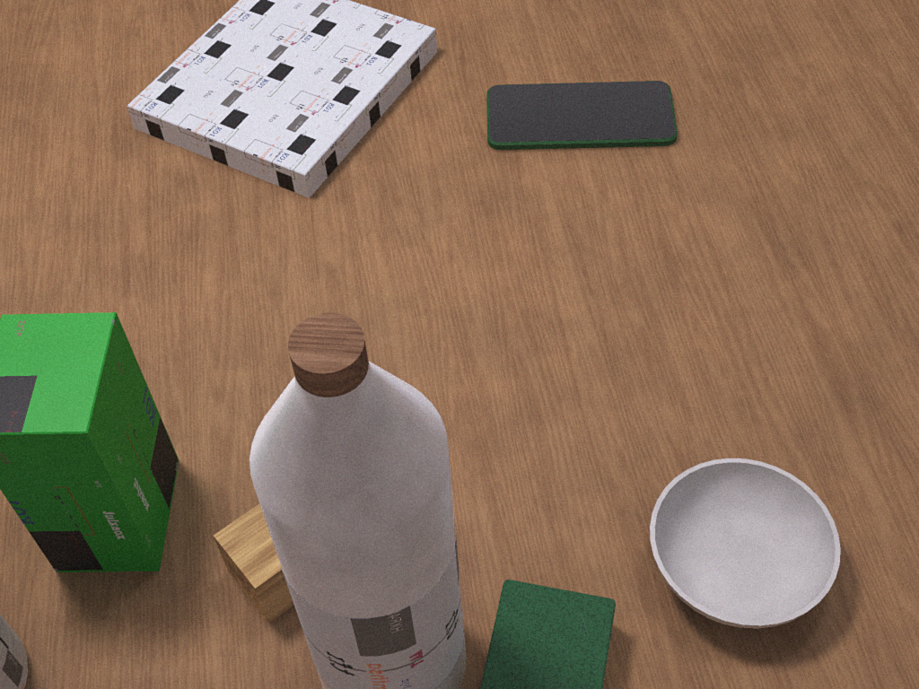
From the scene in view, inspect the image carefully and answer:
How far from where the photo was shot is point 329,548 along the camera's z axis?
0.503 meters

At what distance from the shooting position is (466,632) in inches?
28.19

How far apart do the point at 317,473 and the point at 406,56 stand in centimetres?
60.4

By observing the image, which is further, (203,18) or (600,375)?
(203,18)

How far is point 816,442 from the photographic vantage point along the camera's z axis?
0.788 m

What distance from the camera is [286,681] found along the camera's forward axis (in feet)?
2.301

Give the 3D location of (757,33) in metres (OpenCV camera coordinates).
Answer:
(0.265, -0.277, 1.051)

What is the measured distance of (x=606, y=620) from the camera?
68.2 centimetres

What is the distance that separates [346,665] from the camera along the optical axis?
60.7 cm

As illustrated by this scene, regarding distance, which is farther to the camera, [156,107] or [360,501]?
[156,107]

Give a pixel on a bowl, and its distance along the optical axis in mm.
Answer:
[744, 543], 741 mm

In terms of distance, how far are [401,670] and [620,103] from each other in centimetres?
55.4

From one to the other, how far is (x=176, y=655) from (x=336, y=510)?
28.1cm

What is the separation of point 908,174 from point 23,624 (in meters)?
0.727

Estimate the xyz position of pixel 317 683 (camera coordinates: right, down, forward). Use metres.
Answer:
(-0.084, 0.201, 0.700)

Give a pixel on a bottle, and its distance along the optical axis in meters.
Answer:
[362,515], 0.492 meters

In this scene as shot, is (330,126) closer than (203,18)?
Yes

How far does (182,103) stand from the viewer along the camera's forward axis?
3.223 ft

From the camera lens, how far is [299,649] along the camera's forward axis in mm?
713
